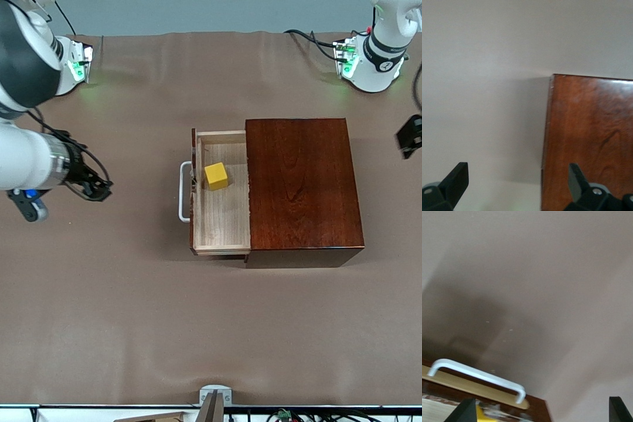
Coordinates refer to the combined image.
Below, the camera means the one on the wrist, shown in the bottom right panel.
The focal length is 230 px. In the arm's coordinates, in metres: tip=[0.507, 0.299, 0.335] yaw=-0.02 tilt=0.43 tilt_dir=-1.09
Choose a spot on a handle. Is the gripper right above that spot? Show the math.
Handle: pixel (478, 378)
Spot straight below the gripper: (514, 272)
Offset right in the image ≈ -0.089 m
Offset up in the image ≈ -0.156 m
Image right, in the arm's axes = (cos(yaw), sin(yaw)) = (cos(-0.02), sin(-0.02)) = (1.000, -0.020)
Image up, in the arm's axes = (-sin(yaw), cos(yaw)) = (0.020, 1.000)
Move = offset right × image right + offset up × image up = -0.089 × (1.000, -0.020) + (-0.156) × (0.020, 1.000) = (-0.092, -0.154) m
New position = tip + move = (0.507, 0.299) + (-0.092, -0.154) = (0.415, 0.145) m
Distance to move = √((-0.092)² + (-0.154)²) = 0.179 m
Lined up (within 0.02 m)? 0.179 ≥ 0.02, so no
